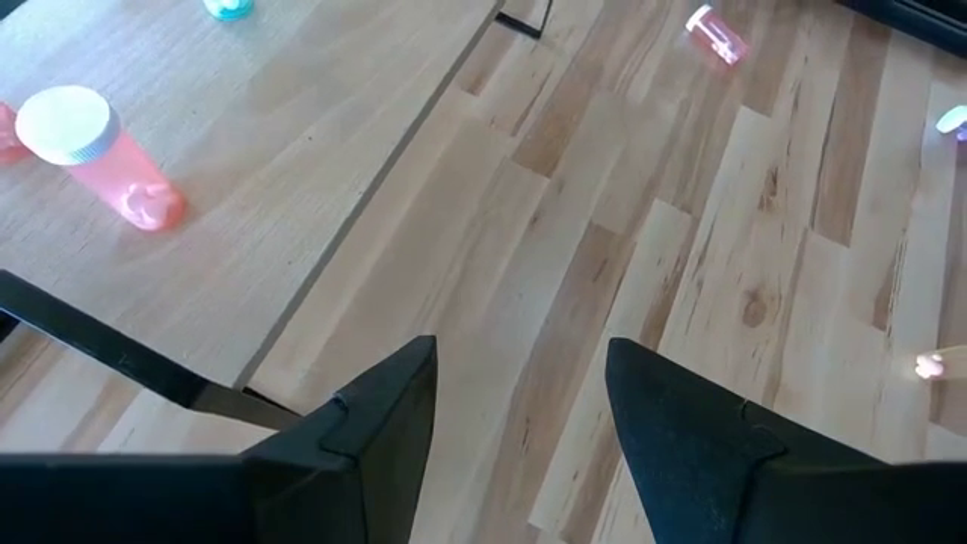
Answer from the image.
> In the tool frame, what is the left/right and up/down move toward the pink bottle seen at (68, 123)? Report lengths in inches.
left: 5.7 inches and up: 1.9 inches
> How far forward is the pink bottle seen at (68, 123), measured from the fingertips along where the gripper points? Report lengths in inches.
about 2.6 inches
